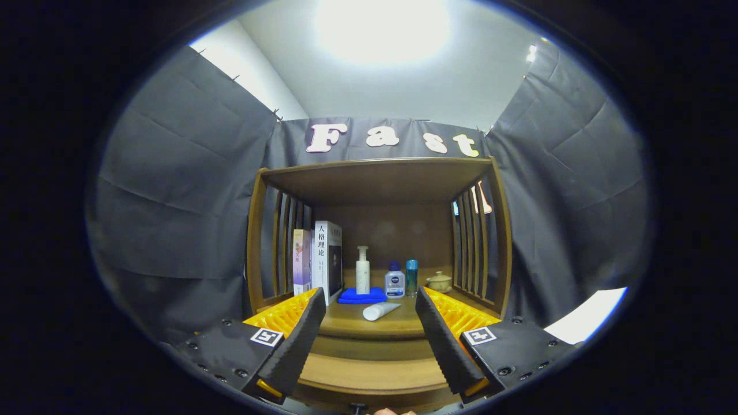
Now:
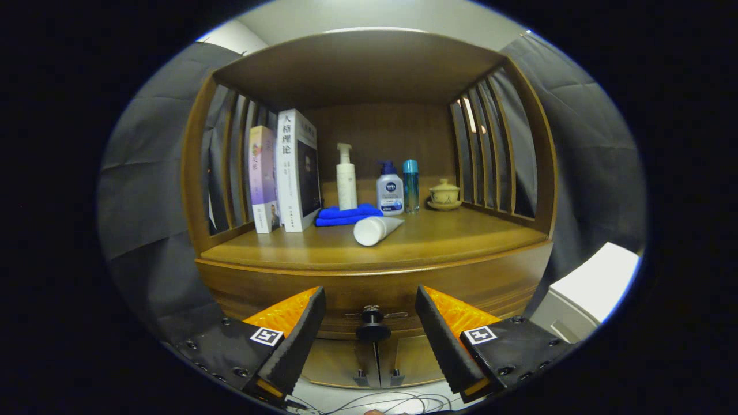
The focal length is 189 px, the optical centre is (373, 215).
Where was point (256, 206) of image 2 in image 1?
[296, 285]
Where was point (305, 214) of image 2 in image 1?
[331, 294]
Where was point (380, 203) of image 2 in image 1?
[386, 290]
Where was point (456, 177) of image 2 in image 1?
[452, 266]
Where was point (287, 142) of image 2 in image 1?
[321, 247]
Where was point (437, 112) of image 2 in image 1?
[439, 210]
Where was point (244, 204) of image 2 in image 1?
[286, 280]
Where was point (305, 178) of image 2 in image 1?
[333, 270]
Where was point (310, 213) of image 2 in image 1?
[334, 293]
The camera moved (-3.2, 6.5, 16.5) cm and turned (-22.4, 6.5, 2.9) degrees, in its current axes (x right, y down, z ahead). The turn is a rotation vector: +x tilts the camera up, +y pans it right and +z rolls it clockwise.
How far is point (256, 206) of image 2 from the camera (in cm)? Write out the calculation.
In image 1: (296, 285)
Lens distortion: too large to triangulate
Estimated depth ≈ 30.2 cm
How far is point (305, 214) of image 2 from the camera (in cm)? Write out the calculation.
In image 1: (331, 294)
Lens distortion: too large to triangulate
Estimated depth ≈ 34.5 cm
